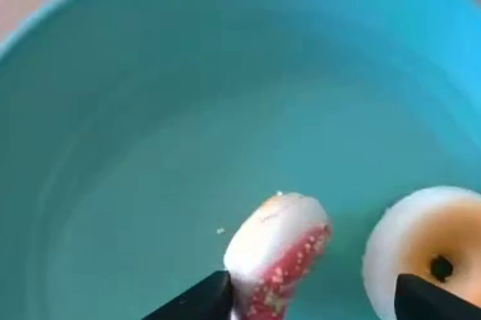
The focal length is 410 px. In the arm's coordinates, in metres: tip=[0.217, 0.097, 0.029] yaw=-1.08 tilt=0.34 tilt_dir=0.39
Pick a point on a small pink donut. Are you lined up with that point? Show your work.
Small pink donut: at (272, 282)
Spot straight below the gripper: (309, 276)
Offset right in the picture ≈ -0.014 m
Offset up in the picture ≈ 0.004 m
Picture right, in the arm's axes = (cos(yaw), sin(yaw)) = (cos(-1.08), sin(-1.08)) = (0.471, -0.882)
Picture up, in the arm's axes = (-sin(yaw), cos(yaw)) = (0.882, 0.471)
Move = offset right × picture right + offset up × picture up = -0.014 × (0.471, -0.882) + 0.004 × (0.882, 0.471) = (-0.003, 0.014) m
New position = tip + move = (0.217, 0.097) + (-0.003, 0.014) = (0.214, 0.111) m
Distance to move = √((-0.003)² + 0.014²) = 0.014 m
Lined up (within 0.02 m)? 0.014 < 0.02, so yes
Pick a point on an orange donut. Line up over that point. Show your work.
Orange donut: at (451, 260)
Spot straight below the gripper: (309, 276)
Offset right in the picture ≈ 0.043 m
Offset up in the picture ≈ 0.006 m
Picture right, in the arm's axes = (cos(yaw), sin(yaw)) = (cos(-1.08), sin(-1.08)) = (0.471, -0.882)
Picture up, in the arm's axes = (-sin(yaw), cos(yaw)) = (0.882, 0.471)
Move = offset right × picture right + offset up × picture up = 0.043 × (0.471, -0.882) + 0.006 × (0.882, 0.471) = (0.026, -0.035) m
New position = tip + move = (0.217, 0.097) + (0.026, -0.035) = (0.243, 0.062) m
Distance to move = √(0.026² + (-0.035)²) = 0.044 m
Lined up before the move (within 0.02 m)? 0.044 ≥ 0.02, so no
